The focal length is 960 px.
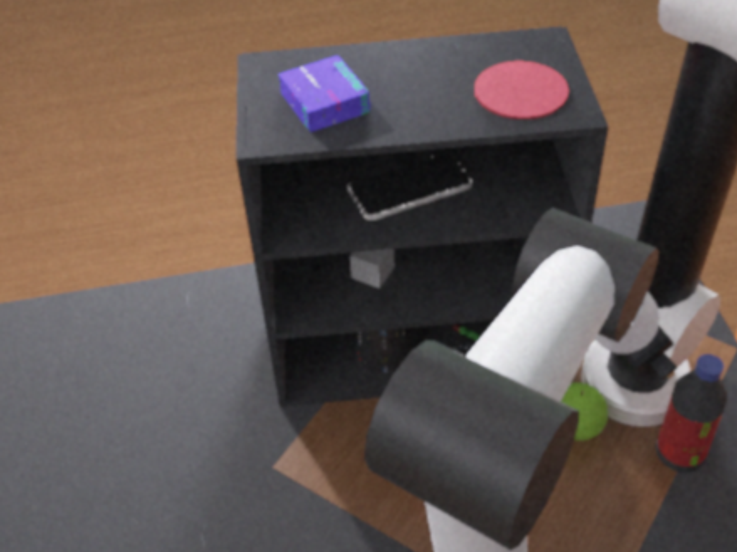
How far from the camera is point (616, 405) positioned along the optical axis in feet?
4.18

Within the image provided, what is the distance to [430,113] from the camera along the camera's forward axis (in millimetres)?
1042

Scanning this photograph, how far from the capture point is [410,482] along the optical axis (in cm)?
55.1

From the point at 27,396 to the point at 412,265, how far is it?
575 mm

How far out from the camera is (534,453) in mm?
515

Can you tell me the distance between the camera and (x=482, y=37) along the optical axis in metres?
1.14

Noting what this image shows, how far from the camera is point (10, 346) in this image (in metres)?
1.42

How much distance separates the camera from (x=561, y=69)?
108.6 cm

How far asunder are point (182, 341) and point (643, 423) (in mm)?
657

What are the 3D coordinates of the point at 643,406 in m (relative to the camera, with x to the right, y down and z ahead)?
(0.358, 0.169, 1.268)

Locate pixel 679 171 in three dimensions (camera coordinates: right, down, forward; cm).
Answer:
(33.0, -11.1, 102.6)

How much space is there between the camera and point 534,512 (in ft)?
1.85

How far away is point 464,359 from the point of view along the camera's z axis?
566 millimetres

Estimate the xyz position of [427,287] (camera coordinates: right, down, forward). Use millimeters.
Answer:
(76, 15, 1260)
